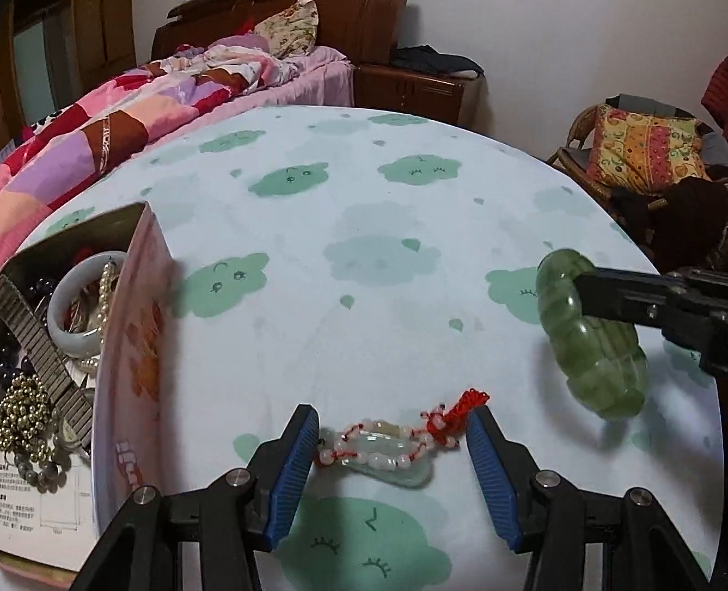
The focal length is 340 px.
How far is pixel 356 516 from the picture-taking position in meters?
0.102

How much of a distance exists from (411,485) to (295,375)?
0.068m

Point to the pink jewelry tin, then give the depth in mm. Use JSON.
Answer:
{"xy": [132, 332], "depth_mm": 120}

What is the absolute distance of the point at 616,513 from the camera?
0.051 metres

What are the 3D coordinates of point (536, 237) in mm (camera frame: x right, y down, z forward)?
(119, -43, 209)

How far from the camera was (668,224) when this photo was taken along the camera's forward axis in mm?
596

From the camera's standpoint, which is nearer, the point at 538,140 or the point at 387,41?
the point at 387,41

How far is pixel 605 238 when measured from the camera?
209mm

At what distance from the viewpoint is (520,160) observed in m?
0.284

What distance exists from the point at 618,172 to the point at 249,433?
1.077 meters

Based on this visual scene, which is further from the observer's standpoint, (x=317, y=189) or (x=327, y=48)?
(x=327, y=48)

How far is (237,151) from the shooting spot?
29.1 centimetres

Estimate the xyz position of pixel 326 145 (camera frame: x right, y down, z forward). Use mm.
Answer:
(-37, -142, 293)

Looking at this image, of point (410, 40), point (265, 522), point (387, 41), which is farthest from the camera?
point (410, 40)

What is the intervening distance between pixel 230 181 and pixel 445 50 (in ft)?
5.697

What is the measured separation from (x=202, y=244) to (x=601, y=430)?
254 millimetres

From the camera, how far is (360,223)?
0.708ft

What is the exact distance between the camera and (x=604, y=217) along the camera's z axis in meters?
0.228
